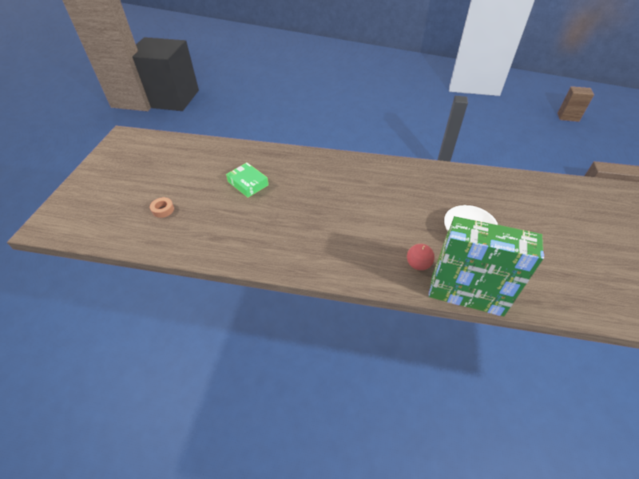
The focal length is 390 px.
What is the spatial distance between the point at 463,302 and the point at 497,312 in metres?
0.069

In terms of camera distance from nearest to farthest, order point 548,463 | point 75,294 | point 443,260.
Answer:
point 443,260
point 548,463
point 75,294

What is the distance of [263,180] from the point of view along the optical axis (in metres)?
1.071

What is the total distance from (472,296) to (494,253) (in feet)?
0.459

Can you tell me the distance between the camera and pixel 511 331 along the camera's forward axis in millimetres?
1770

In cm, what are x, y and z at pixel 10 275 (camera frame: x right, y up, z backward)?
(-156.8, -18.5, -200.0)

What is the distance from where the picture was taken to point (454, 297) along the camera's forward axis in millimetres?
824

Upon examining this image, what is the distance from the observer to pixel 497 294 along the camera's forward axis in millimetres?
774

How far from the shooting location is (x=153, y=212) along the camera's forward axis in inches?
39.70

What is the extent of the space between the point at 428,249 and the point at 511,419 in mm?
1069

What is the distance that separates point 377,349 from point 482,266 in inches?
42.56

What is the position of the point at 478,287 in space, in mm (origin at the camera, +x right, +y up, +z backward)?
(314, -94, -776)

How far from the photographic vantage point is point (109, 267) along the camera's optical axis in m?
2.031

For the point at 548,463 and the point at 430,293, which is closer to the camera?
the point at 430,293

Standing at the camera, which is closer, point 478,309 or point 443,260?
point 443,260

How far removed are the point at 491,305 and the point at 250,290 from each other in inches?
52.05

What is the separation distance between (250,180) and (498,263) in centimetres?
65.5

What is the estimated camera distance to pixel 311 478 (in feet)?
4.601

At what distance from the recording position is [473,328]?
5.847ft

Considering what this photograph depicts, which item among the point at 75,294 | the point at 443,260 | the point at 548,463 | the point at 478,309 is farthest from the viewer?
the point at 75,294

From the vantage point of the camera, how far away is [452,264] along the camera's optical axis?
75.3cm

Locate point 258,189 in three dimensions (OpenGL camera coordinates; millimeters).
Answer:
(-167, 136, -1076)
